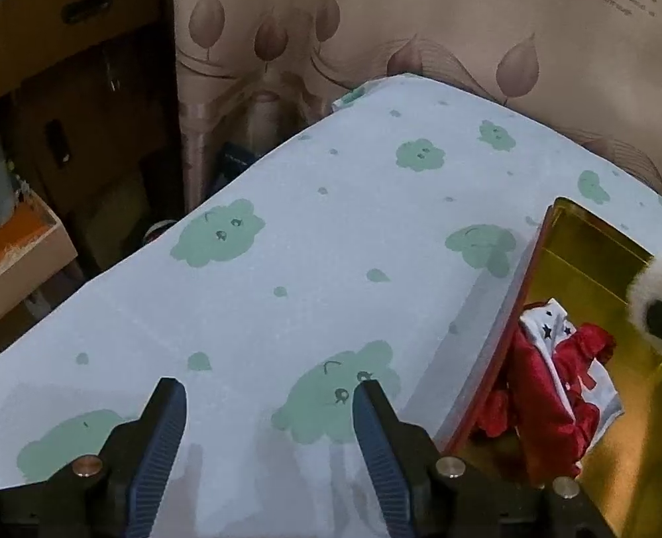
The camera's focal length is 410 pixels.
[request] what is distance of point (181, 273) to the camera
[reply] 22.2 centimeters.
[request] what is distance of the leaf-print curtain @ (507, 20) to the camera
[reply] 38.7 centimeters.
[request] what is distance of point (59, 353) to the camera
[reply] 17.4 centimeters.
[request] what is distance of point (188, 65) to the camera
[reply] 48.9 centimeters.
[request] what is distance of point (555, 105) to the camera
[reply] 42.1 centimeters.
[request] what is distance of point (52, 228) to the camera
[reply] 58.4 centimeters.
